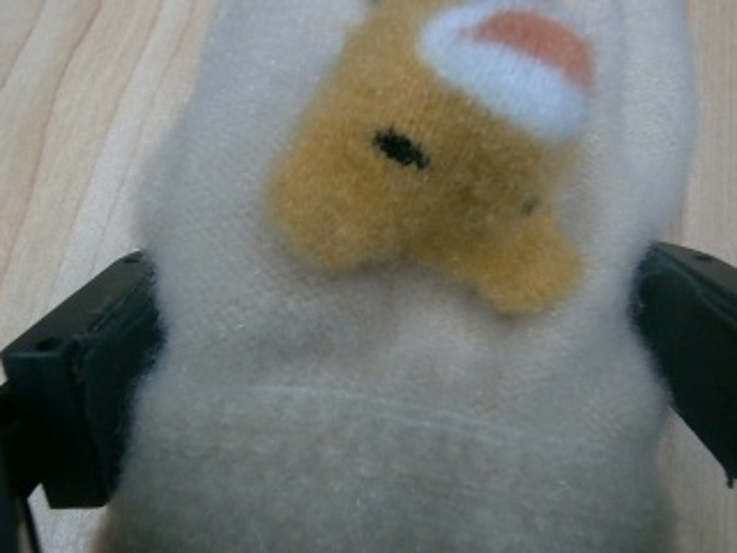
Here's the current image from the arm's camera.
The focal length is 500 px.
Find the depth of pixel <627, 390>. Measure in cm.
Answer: 8.0
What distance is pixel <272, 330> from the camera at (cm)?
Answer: 7.2
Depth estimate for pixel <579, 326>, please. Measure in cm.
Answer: 8.1
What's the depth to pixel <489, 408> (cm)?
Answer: 7.2
